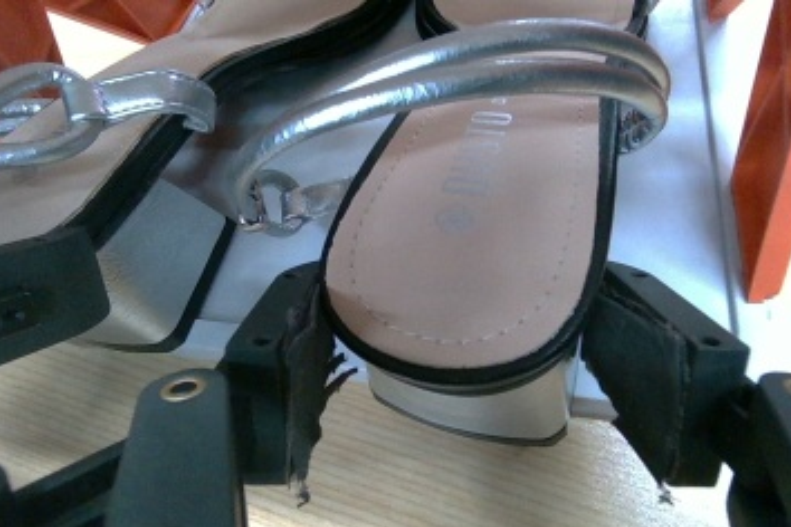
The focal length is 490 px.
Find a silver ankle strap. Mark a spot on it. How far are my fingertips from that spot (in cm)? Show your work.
Where the fingertips would meet: pixel (454, 295), depth: about 11.2 cm
Silver ankle strap: pixel (153, 92), depth: about 11.4 cm
Ahead = object depth - fingertip depth = 11.4 - 11.2 = 0.2 cm
Right of the fingertips: about -7.1 cm
Down from the fingertips: about -4.8 cm
Straight-line distance = sqrt(ahead^2 + right^2 + down^2) = sqrt(0.2^2 + (-7.1)^2 + (-4.8)^2) = 8.6 cm
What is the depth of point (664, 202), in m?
0.142
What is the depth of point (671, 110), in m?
0.157
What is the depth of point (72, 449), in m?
0.154
